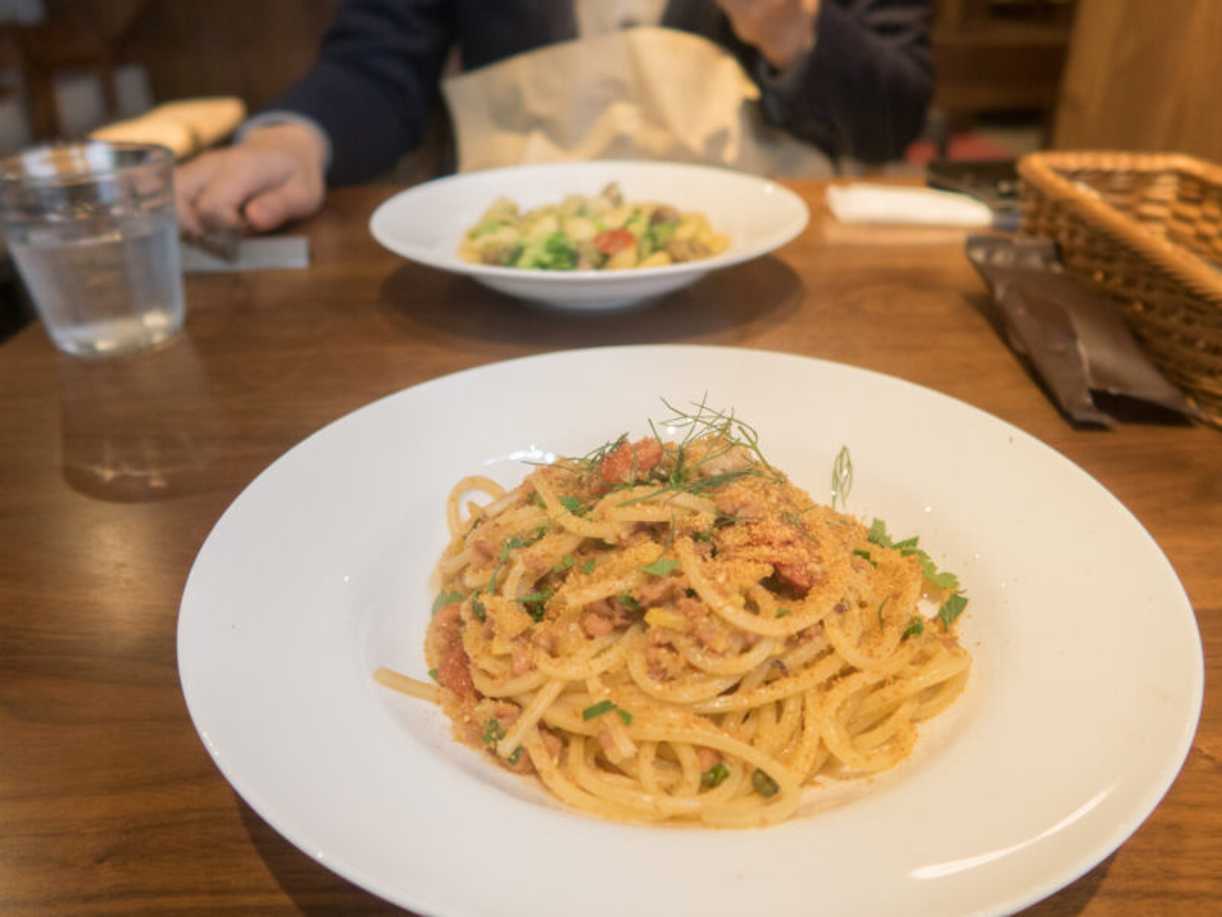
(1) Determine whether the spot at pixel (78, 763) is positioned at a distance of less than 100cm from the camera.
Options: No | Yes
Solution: Yes
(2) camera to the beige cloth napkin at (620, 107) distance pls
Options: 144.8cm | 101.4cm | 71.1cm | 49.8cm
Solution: 101.4cm
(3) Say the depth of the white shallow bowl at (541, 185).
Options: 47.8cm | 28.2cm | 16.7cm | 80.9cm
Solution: 80.9cm
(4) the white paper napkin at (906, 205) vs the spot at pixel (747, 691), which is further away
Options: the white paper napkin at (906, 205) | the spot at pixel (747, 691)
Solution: the white paper napkin at (906, 205)
